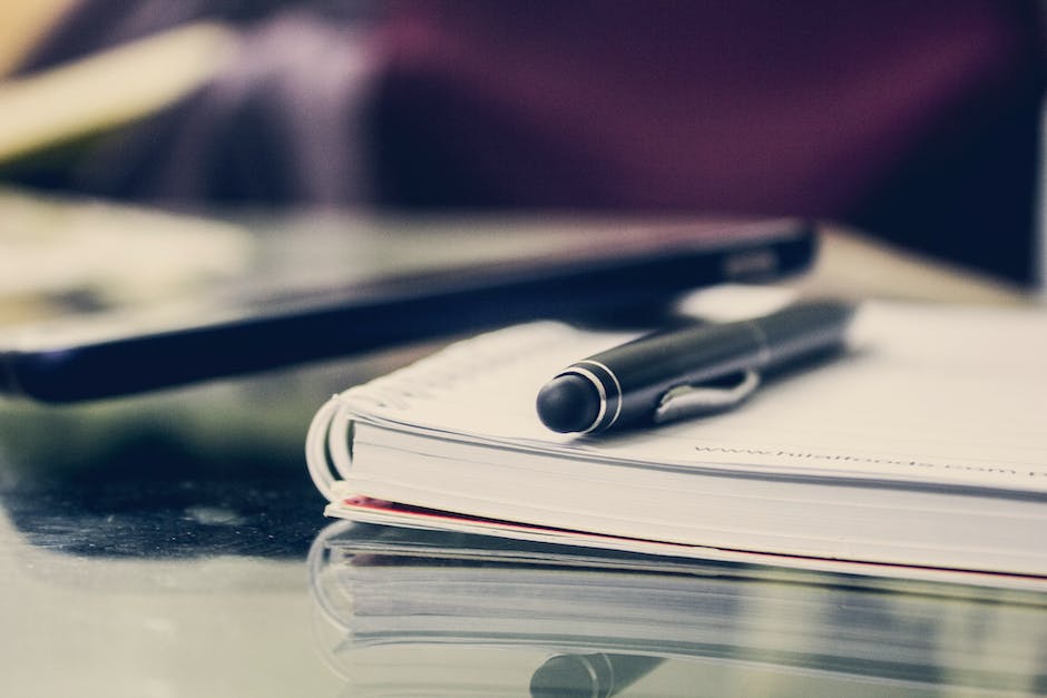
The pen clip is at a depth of 28cm.
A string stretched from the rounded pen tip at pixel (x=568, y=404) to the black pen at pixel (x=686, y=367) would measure 3cm.
